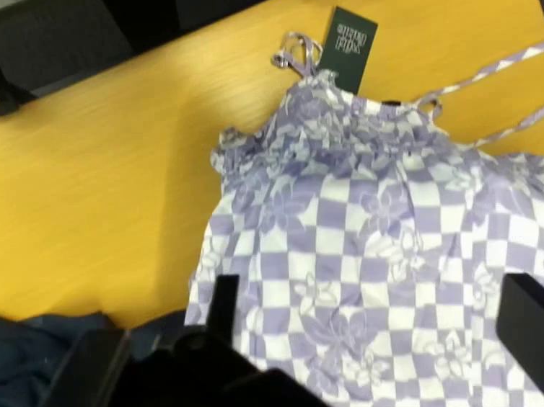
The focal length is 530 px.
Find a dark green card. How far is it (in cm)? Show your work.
Position in the image: (350, 35)
Edge pixels: (324, 43), (367, 56)
Apparent size = sqrt((367 - 324)**2 + (56 - 43)**2) = 45 px
Real size ~ 3.8 cm
Distance = focal length * real size / apparent size = 530 * 3.8 / 45 = 44.8 cm
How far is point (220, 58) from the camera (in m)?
0.43
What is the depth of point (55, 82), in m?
1.08
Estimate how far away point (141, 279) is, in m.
0.43
